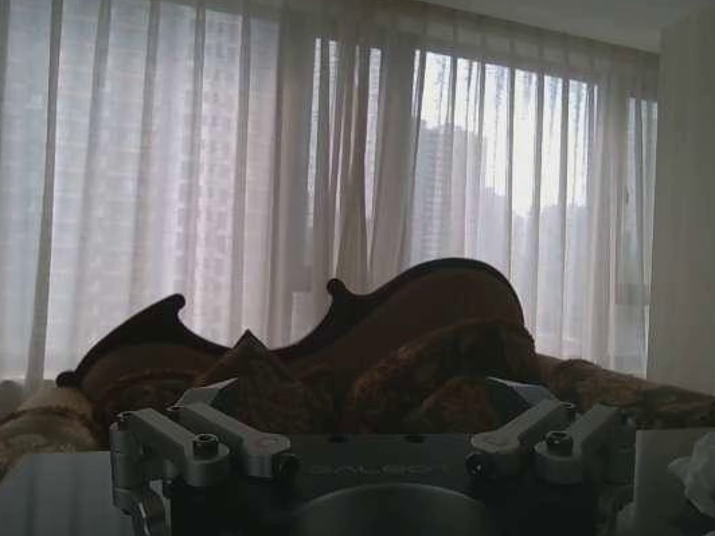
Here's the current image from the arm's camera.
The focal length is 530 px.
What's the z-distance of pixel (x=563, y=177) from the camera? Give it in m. 2.961 m
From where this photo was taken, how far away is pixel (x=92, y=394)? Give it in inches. 59.6 in
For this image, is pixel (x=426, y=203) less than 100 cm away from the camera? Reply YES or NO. NO
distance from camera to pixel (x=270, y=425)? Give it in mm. 1409 mm
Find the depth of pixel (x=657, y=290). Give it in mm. 2476 mm
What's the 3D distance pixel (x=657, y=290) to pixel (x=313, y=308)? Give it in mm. 1591 mm
